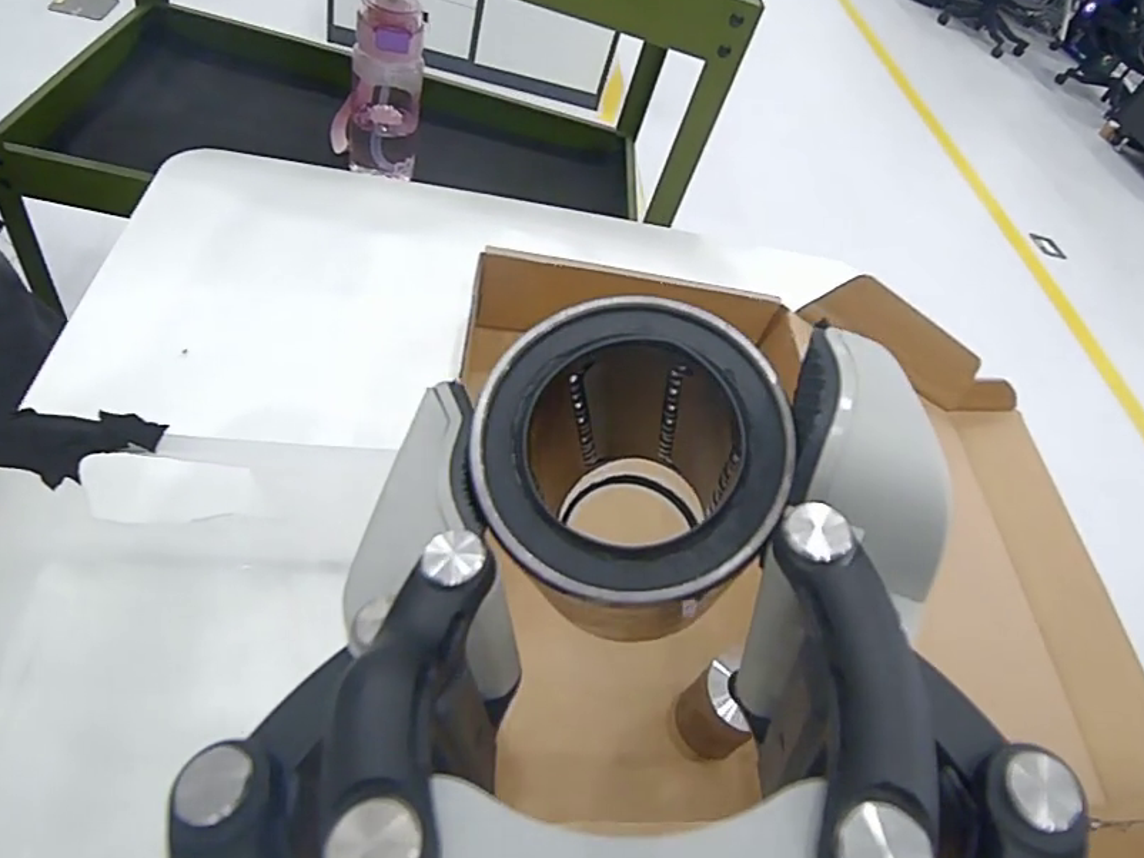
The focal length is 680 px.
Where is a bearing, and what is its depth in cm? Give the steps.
Pixel: (635, 321)
Opposite edges: (515, 564), (754, 345)
Size in the image = sqrt((754 - 515)^2 + (564 - 345)^2) = 324 px
Physical size: about 5.0 cm
Depth = focal length * physical size / size in the image = 680 * 5.0 / 324 = 10.5 cm
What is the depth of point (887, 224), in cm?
201.6
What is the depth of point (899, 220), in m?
2.049
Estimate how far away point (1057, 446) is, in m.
1.575
